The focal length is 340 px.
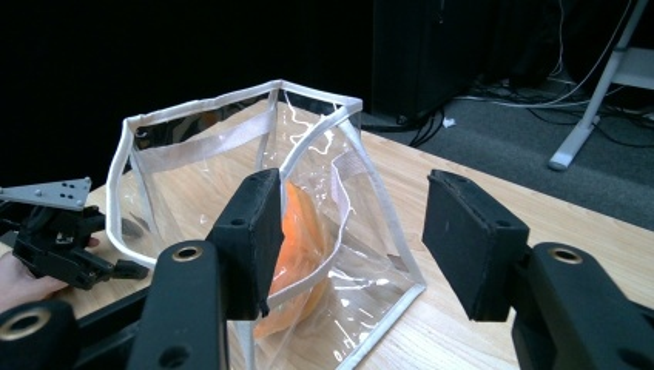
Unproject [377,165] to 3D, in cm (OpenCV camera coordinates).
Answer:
(8.0, -3.0, 53.1)

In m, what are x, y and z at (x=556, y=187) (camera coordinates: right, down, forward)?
(0.904, 0.011, 1.310)

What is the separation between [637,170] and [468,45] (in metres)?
0.906

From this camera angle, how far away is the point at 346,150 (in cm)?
29.3

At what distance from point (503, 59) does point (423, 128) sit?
2.088ft

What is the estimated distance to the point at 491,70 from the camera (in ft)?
6.248

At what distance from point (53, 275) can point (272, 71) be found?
53.95 inches

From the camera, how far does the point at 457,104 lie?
1.864m

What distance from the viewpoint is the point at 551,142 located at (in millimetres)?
1524

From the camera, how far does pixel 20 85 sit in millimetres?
950

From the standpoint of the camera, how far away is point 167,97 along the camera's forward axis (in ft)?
4.174

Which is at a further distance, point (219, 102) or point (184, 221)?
point (184, 221)

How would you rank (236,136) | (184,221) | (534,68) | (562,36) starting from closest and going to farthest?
(236,136) → (184,221) → (562,36) → (534,68)

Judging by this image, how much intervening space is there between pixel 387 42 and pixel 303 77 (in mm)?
451

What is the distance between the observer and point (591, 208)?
1215mm

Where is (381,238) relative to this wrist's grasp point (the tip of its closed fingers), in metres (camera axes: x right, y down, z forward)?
(0.045, 0.046, 0.214)

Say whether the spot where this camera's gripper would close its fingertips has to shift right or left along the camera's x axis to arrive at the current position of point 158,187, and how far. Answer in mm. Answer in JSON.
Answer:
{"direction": "left", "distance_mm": 178}

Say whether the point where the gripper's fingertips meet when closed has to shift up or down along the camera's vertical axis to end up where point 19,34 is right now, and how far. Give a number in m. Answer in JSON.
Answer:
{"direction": "up", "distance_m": 0.411}

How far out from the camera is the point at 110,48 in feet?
3.467

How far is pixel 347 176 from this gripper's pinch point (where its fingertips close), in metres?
0.183

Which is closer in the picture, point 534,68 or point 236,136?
point 236,136

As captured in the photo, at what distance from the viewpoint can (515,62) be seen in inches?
71.40

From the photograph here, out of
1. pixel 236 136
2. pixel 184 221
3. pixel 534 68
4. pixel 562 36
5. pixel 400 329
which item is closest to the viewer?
pixel 400 329

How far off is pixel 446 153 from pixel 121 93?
1.335 m

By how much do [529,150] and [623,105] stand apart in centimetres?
63.5

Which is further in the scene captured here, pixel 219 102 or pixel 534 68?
pixel 534 68

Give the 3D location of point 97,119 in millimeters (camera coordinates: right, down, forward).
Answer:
(-777, -222, 1132)
